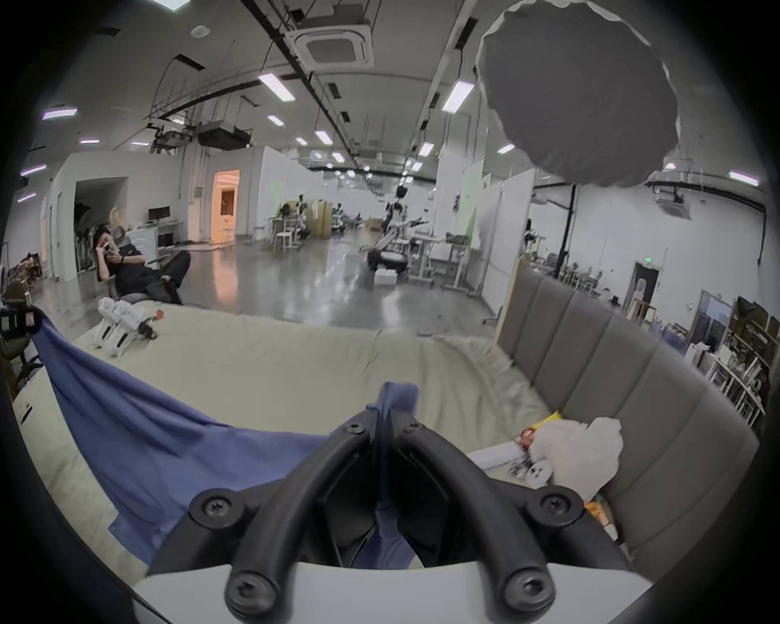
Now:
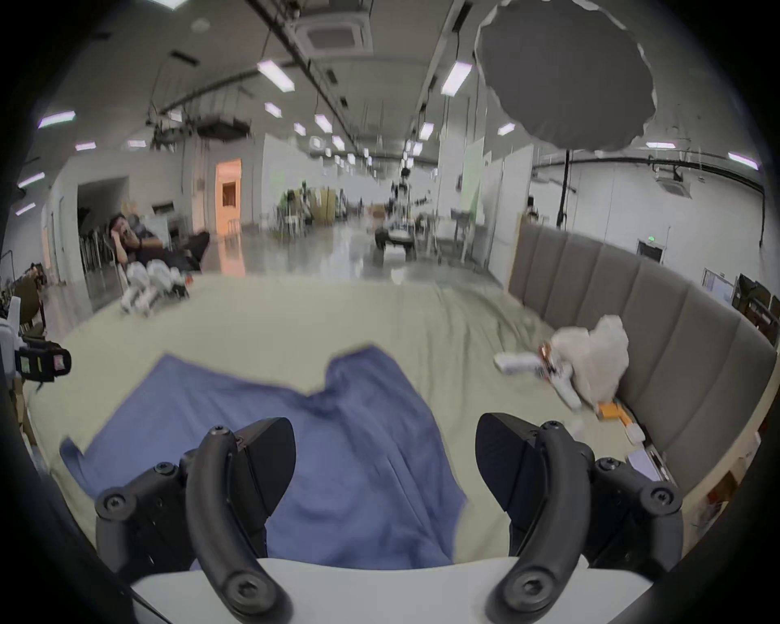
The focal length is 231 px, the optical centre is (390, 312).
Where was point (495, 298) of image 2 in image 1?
[480, 357]
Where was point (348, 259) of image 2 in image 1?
[340, 279]
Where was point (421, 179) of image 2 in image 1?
[419, 196]
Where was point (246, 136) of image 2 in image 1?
[246, 146]
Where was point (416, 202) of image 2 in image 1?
[411, 222]
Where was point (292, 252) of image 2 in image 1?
[284, 267]
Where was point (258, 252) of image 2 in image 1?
[250, 264]
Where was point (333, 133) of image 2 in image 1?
[333, 147]
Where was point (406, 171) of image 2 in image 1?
[402, 190]
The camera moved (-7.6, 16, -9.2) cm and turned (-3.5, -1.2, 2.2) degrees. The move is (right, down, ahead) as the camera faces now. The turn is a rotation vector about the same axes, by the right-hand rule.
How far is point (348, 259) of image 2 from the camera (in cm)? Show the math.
In image 1: (340, 279)
Lens distortion: small
Without the rotation = (340, 279) rotated by (3.5, 1.2, -2.2) degrees = (343, 267)
Parallax in y = 267 − 259 = 8 px, too small to triangulate
Depth by eye ≈ 345.6 cm
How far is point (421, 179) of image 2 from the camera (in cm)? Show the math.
In image 1: (419, 196)
Lens distortion: too large to triangulate
Depth by eye ≈ 621.9 cm
